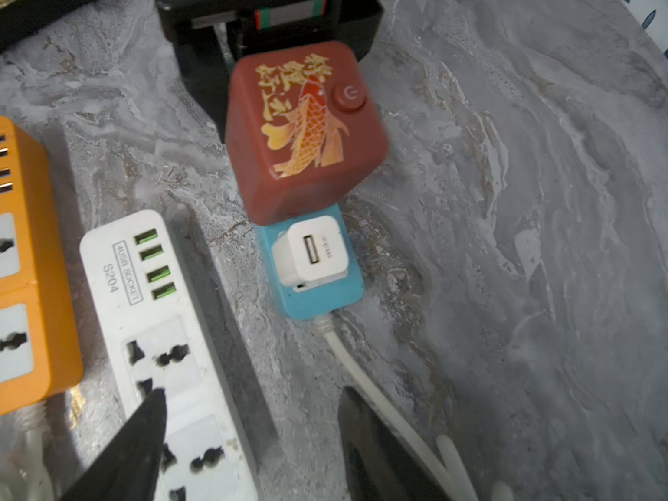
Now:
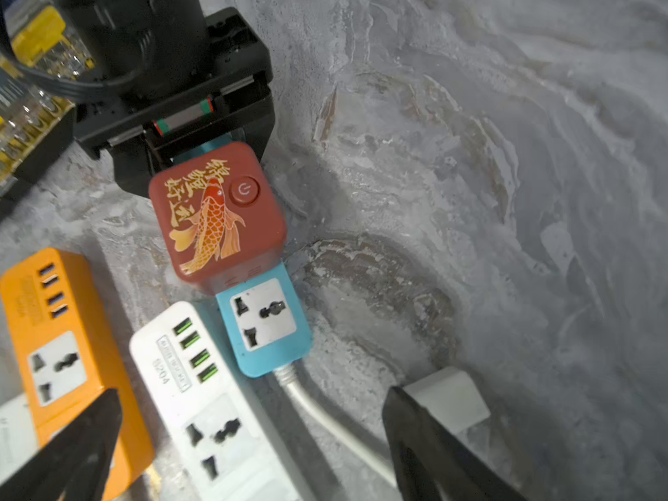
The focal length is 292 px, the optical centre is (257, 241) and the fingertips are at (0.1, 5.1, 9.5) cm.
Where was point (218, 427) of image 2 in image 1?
[163, 350]
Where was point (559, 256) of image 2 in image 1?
[527, 260]
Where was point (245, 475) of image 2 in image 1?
[183, 404]
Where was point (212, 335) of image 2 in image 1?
[178, 253]
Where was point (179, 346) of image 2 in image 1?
[137, 256]
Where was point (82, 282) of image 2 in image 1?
[35, 168]
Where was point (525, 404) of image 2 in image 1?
[471, 390]
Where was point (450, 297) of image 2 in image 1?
[422, 276]
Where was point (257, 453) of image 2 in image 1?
[201, 384]
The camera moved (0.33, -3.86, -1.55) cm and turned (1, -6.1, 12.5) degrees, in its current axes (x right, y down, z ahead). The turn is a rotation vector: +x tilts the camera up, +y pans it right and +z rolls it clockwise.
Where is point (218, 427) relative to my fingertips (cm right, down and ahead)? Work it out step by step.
In image 1: (163, 350)
Lens distortion: small, but non-square pixels can throw off triangulation
Depth by eye ≈ 17.2 cm
Right of the camera ≈ -2.3 cm
Down from the camera ≈ 10.3 cm
Offset = (right, down, depth) - fingertips = (-2.3, 10.3, 17.2) - (0.1, 5.1, 9.5) = (-2.4, 5.2, 7.7) cm
Between the fingers? no
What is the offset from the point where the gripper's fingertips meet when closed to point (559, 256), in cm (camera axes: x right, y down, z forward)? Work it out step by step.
In image 1: (527, 260)
Lens distortion: small
Corrected for the turn = (527, 260) rotated by (-1, 6.1, -12.5) degrees = (589, 198)
Parallax in y = 198 - 256 = -58 px
Pixels from centre = 198 - 241 = -43 px
Depth = (focal length * move down - pixels from centre * move ahead) / parallax = (292 * (-3.86) - (-43) * (-1.55)) / (-58) = (-1127.12 - 66.65) / (-58) = -1193.77 / (-58) = 20.6 cm
Right of the camera = (x - centre x) * depth / focal length = (559 - 257) * 20.6 / 292 = 21.3 cm
Down from the camera = (y - centre y) * depth / focal length = (256 - 241) * 20.6 / 292 = 1.1 cm
Offset = (right, down, depth) - fingertips = (21.3, 1.1, 20.6) - (0.1, 5.1, 9.5) = (21.2, -4.0, 11.1) cm
Between the fingers? no
